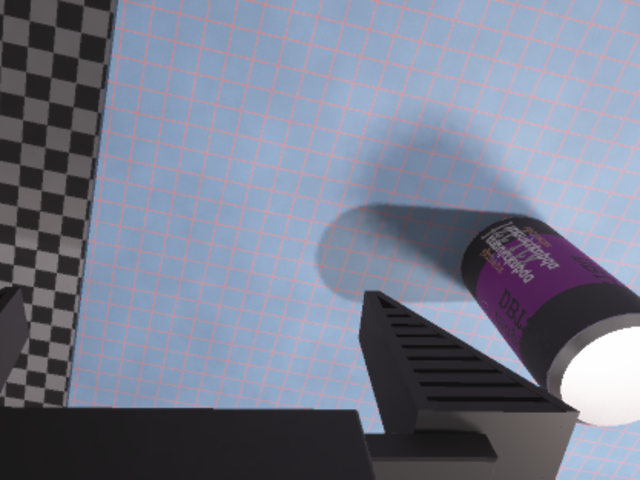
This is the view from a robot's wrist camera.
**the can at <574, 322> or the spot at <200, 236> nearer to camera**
The can at <574, 322> sits closer.

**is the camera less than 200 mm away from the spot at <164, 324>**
no

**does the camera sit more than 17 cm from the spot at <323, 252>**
yes

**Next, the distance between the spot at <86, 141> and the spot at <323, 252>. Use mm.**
Straight line: 1046 mm.

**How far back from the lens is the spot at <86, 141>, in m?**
It's about 1.227 m away.

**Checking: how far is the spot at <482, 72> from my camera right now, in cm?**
Roughly 33.5 cm.

